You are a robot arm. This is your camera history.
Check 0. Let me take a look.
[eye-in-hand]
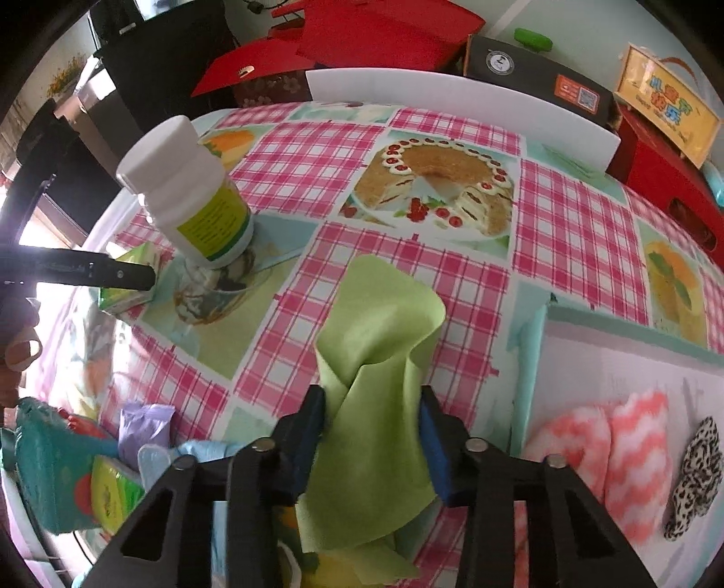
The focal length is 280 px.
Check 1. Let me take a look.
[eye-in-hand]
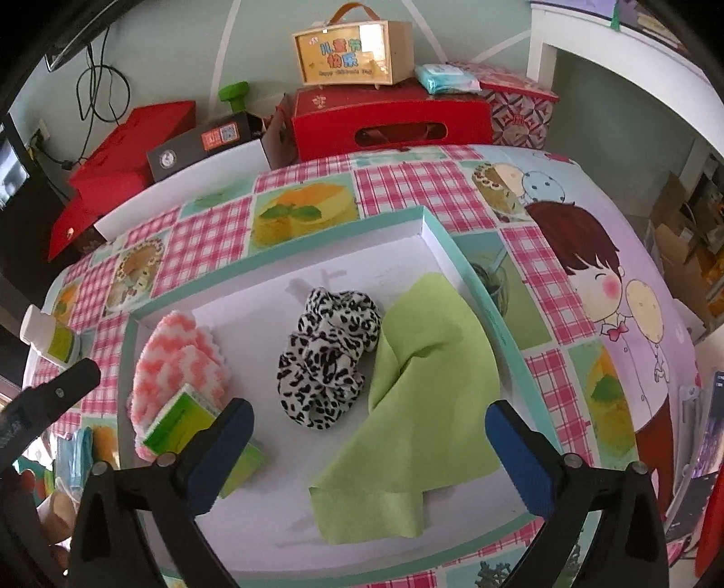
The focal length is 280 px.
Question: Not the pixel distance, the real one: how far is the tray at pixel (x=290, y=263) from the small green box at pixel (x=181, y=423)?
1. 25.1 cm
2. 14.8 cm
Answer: 2

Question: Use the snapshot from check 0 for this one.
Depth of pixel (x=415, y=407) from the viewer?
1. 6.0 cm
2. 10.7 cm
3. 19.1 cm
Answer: 2

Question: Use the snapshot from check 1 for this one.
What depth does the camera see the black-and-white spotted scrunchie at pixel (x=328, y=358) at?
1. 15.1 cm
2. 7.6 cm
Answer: 1

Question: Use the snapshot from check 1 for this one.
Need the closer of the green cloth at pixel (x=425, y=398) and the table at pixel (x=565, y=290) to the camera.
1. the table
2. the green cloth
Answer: 2

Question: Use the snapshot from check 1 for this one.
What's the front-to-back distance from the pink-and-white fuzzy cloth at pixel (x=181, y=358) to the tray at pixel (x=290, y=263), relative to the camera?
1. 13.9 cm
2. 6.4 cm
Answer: 2

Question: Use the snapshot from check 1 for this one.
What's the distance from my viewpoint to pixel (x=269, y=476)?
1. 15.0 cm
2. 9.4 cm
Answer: 1

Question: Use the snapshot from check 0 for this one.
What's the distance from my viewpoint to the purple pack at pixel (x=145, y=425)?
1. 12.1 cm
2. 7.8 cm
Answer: 1

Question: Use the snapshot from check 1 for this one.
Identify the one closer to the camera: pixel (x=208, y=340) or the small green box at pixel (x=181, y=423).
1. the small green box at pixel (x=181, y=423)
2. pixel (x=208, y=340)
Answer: 1

